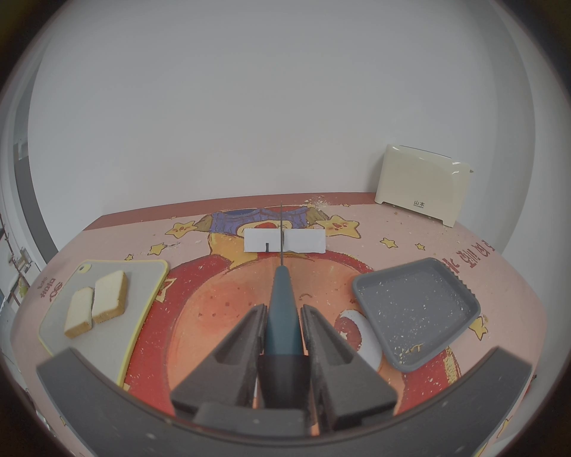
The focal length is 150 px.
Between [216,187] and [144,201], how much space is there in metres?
0.257

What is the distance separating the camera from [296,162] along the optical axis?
381 mm

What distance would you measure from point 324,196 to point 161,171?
461mm

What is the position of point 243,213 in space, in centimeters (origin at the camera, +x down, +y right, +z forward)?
(-3.3, -8.9, 32.3)

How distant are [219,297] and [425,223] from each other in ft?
1.388

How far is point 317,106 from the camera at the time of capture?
0.311 meters

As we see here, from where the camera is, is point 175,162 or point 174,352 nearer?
point 174,352

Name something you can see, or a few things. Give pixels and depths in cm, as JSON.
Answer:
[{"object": "white slotted holder", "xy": [305, 241], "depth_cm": 20.3}]

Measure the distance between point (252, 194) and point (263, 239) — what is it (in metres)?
0.241

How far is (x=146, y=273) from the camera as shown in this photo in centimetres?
16.3

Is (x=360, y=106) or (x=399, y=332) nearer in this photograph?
(x=399, y=332)

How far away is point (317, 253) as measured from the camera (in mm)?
207

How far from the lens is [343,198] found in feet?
1.307

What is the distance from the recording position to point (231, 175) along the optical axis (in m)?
0.378

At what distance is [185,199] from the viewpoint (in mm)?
393

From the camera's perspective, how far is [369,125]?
0.340 m

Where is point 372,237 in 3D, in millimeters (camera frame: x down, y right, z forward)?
(14, 148, 240)

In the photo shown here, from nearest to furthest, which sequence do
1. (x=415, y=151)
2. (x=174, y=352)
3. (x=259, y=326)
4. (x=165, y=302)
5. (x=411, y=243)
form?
(x=259, y=326) < (x=174, y=352) < (x=165, y=302) < (x=411, y=243) < (x=415, y=151)
